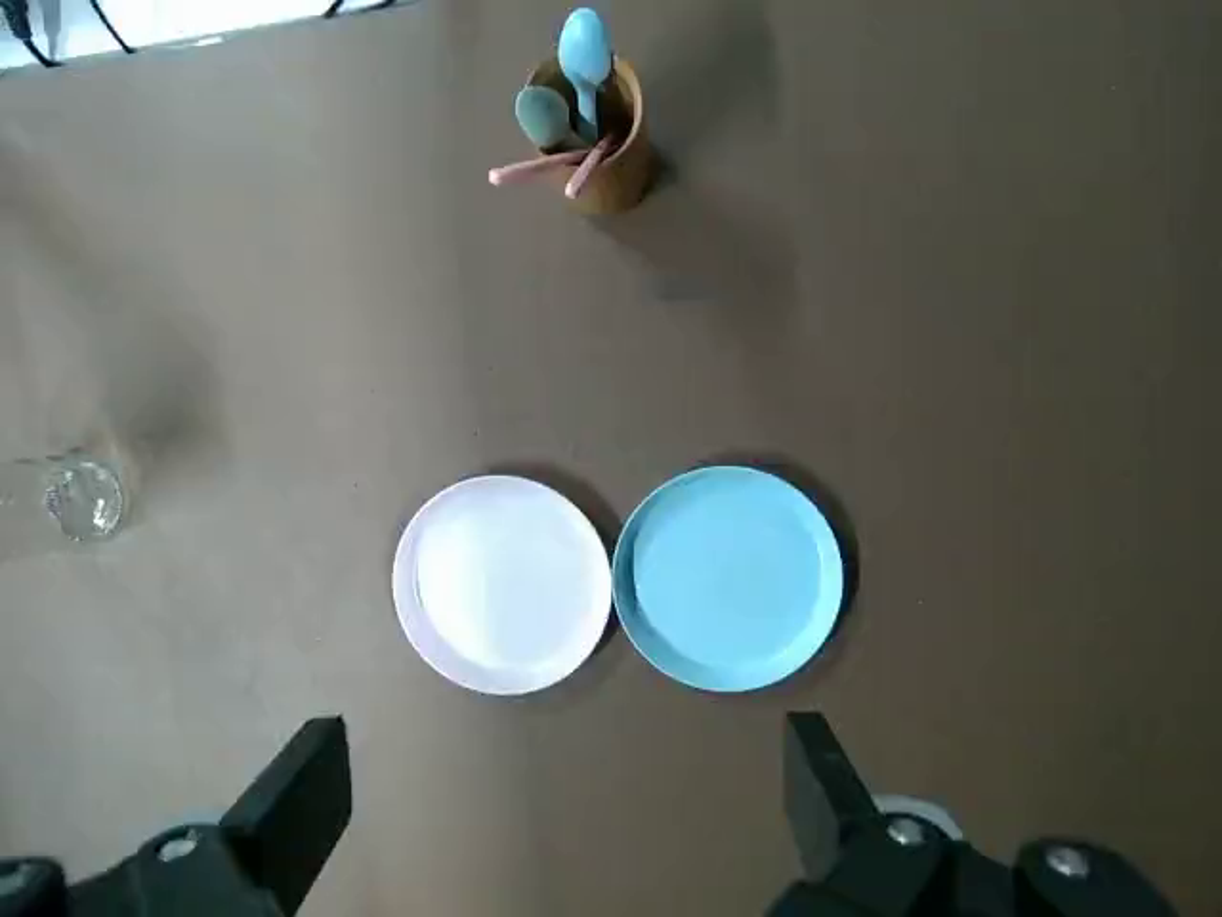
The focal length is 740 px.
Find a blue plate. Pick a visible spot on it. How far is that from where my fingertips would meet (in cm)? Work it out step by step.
Where the fingertips would meet: at (572, 721), depth ≈ 15.6 cm
Blue plate: at (730, 577), depth ≈ 60.3 cm
Ahead = object depth - fingertip depth = 60.3 - 15.6 = 44.7 cm
Right of the fingertips ≈ 10.4 cm
Down from the fingertips ≈ 4.0 cm
Straight-line distance = sqrt(ahead^2 + right^2 + down^2) = sqrt(44.7^2 + 10.4^2 + 4.0^2) = 46.1 cm
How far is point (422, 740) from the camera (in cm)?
64.7
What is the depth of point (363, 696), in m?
0.650
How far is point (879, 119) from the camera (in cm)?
56.7
